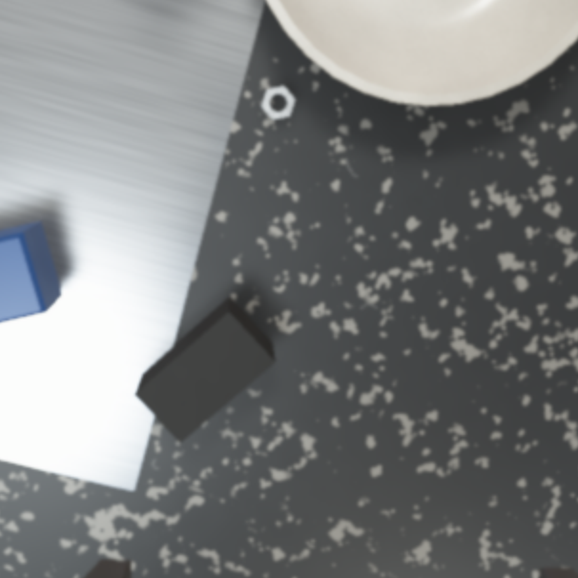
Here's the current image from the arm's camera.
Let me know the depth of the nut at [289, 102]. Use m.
0.271 meters or so.
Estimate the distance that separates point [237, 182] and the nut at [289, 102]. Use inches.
Estimated: 1.3 inches.
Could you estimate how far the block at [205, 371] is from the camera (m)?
0.272 meters or so.
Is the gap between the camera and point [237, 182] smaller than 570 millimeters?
yes
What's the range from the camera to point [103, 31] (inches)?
Roughly 10.5 inches.
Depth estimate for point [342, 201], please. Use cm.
Depth: 28.5 centimeters.
